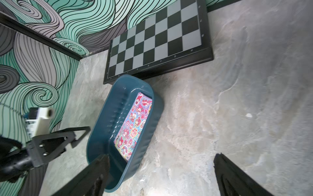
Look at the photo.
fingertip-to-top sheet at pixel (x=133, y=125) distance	23.9 cm.
